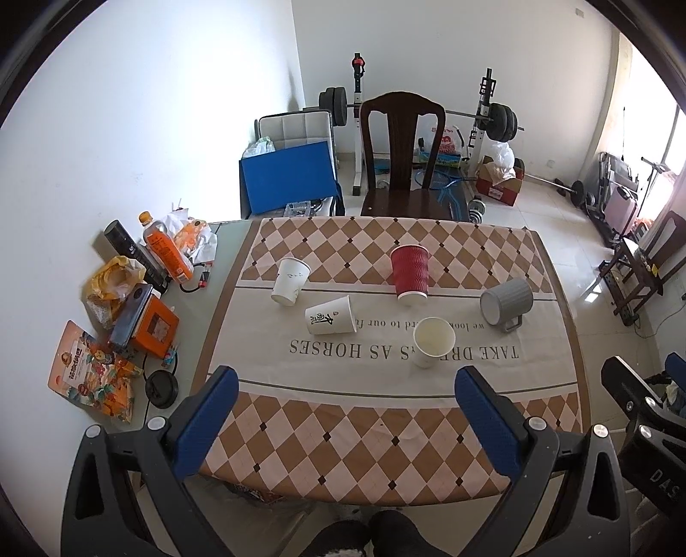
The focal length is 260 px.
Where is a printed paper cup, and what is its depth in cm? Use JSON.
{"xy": [329, 318], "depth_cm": 49.9}
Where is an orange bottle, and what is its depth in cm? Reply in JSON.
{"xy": [155, 235], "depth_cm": 50.3}
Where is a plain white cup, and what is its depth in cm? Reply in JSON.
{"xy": [434, 335], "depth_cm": 46.3}
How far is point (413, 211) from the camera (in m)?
1.27
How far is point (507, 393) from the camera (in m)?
0.43
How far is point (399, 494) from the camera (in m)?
0.35
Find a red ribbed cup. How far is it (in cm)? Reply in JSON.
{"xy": [408, 260], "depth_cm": 54.5}
